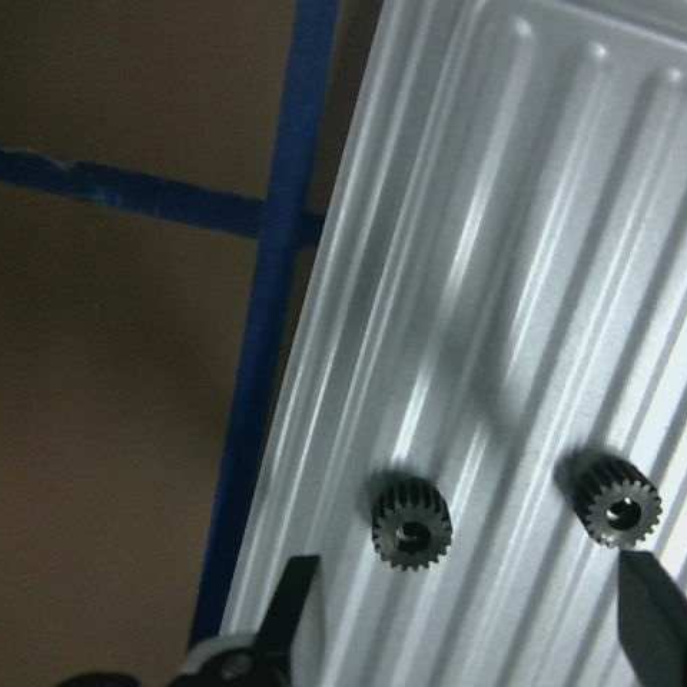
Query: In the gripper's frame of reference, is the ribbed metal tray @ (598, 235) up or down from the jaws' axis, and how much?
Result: Around 84 mm up, I think.
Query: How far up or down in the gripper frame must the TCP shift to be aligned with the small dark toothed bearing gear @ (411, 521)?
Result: A correction of 8 mm up.
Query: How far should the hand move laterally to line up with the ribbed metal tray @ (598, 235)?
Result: My estimate is 34 mm right.
